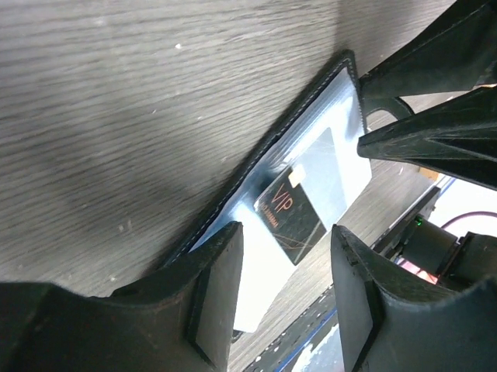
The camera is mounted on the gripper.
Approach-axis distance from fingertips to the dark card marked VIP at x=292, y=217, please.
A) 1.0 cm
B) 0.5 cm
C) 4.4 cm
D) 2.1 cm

D

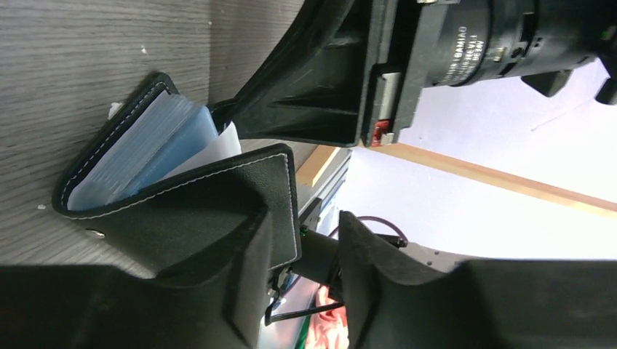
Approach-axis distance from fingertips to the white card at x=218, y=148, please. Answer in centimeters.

1.8 cm

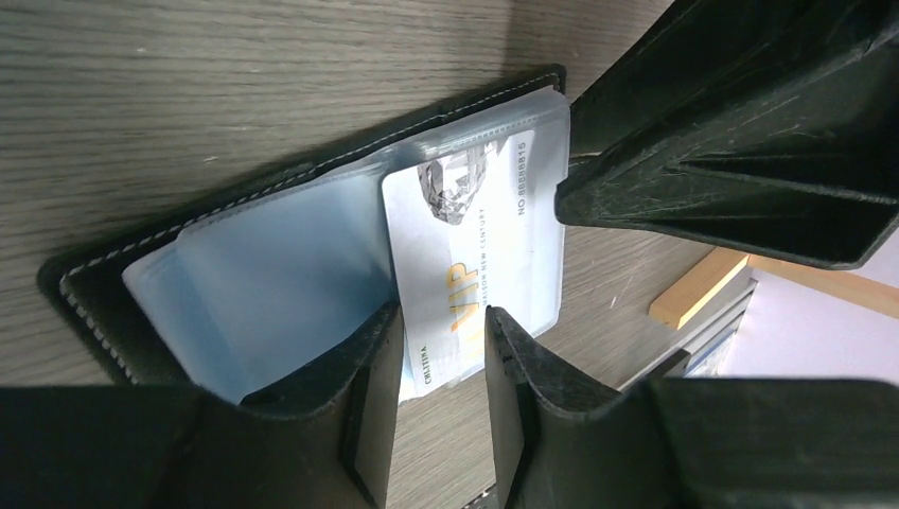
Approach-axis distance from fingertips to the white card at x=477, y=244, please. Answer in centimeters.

1.6 cm

